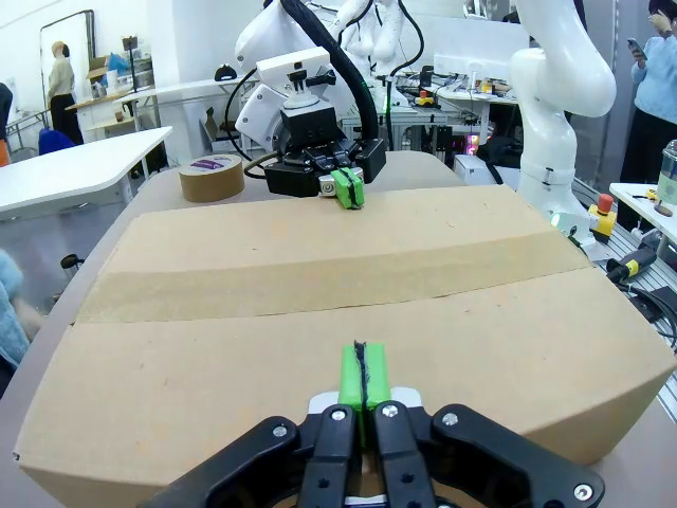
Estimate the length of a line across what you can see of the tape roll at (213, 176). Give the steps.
Actual size ≈ 10.5 cm
Edges: (181, 184), (244, 172)
Apparent size = √((244 - 181)² + (184 - 172)²) = 64 px
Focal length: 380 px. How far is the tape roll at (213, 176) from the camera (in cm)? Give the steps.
Distance = focal length · actual size / apparent size = 380 · 10.5 / 64 = 62.3 cm
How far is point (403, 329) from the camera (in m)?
0.19
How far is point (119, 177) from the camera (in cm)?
81.5
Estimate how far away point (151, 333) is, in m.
0.19
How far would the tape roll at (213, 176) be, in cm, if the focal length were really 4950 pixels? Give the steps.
Distance = focal length · actual size / apparent size = 4950 · 10.5 / 64 = 812.1 cm
